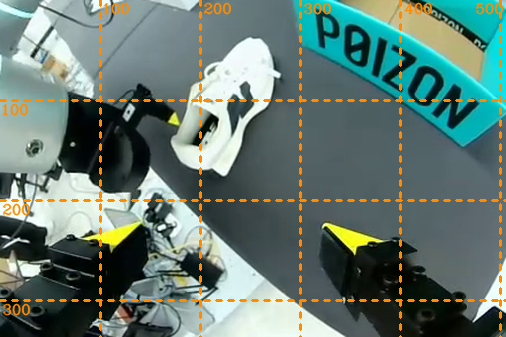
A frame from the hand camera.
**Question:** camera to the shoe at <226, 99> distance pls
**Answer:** approximately 39.6 cm

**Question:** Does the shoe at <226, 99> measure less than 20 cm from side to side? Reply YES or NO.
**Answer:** YES

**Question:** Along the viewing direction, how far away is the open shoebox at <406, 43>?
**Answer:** approximately 26.1 cm

